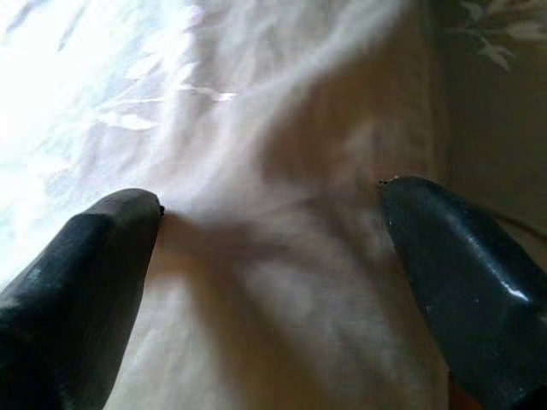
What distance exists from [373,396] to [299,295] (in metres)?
0.030

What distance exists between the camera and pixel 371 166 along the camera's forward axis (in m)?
0.116

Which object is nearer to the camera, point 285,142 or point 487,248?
point 487,248

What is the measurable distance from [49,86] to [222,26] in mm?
108

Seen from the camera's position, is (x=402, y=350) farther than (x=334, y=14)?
No

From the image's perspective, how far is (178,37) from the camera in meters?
0.167

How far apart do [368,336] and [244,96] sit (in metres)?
0.095

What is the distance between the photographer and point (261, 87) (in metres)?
0.132

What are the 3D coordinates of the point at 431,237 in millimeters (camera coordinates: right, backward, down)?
(35, -76, 8)

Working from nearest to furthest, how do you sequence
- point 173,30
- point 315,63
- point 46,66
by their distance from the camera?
point 315,63, point 173,30, point 46,66

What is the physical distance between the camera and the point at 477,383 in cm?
6.5

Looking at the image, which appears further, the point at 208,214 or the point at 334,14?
the point at 334,14

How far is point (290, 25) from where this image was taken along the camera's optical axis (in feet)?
0.477

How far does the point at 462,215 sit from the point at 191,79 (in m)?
0.121

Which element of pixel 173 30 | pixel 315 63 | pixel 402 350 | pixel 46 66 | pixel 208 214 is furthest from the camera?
pixel 46 66

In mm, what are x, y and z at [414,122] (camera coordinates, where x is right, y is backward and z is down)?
(53, -130, -29)

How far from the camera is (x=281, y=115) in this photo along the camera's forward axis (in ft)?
0.390

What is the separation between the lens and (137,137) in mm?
143

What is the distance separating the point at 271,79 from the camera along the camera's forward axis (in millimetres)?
133

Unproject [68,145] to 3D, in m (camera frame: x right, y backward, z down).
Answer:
(-0.095, -0.159, -0.025)

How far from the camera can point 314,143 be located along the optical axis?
0.117 metres

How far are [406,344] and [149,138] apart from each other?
0.117 meters

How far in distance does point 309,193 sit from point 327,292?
31mm
